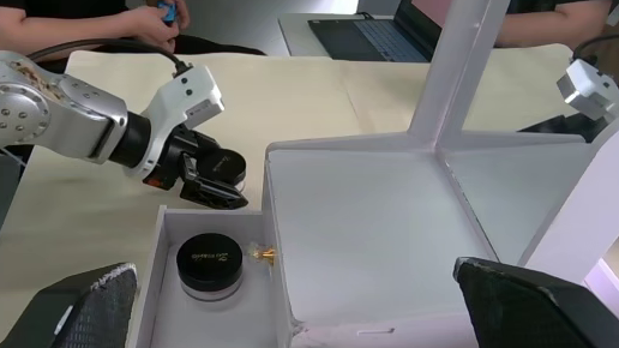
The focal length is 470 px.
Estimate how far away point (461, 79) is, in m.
0.323
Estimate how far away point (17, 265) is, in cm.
41.8
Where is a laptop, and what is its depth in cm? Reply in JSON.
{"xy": [406, 39], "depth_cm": 112.5}
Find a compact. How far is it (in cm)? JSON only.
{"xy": [209, 261], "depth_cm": 37.1}
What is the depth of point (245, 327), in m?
0.385
